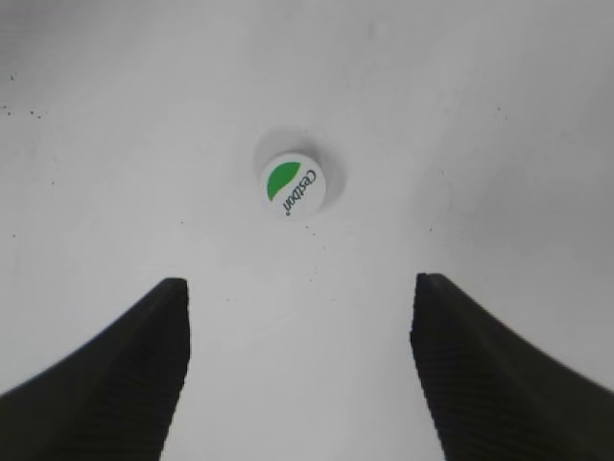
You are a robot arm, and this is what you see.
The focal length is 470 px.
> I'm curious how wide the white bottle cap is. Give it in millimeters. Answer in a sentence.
The white bottle cap measures 28 mm across.
